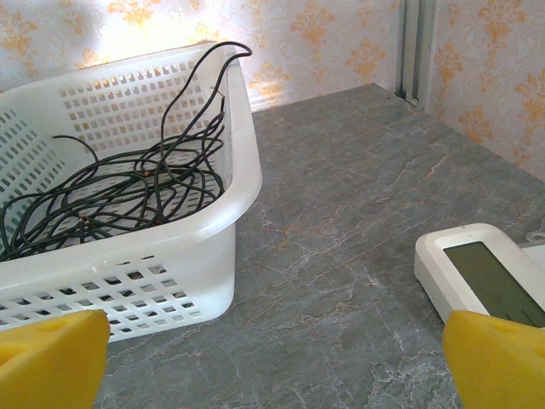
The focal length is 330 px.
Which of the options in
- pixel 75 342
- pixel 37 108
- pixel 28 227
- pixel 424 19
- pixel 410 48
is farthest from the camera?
pixel 410 48

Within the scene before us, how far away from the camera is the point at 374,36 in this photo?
0.464 m

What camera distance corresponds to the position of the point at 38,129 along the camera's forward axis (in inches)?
14.66

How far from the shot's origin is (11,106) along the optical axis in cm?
35.5

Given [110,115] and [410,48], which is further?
[410,48]

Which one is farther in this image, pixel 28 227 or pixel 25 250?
pixel 28 227

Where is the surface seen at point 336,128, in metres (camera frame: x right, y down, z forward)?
(0.072, -0.088, 0.397)

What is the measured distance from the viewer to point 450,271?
0.184 meters

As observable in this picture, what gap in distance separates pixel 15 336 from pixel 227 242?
0.094 m

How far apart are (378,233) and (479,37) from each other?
28.2 centimetres

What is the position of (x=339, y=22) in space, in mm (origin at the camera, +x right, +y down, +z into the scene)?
(85, -241, 445)

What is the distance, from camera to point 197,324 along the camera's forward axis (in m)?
0.212

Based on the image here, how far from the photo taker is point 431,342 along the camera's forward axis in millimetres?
178

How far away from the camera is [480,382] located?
0.078 meters

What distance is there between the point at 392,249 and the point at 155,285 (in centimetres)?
16.1

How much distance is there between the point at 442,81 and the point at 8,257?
520mm

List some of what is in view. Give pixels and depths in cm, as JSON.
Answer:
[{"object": "screen", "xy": [481, 273], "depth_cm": 17.9}]

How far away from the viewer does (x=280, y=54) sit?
17.85 inches
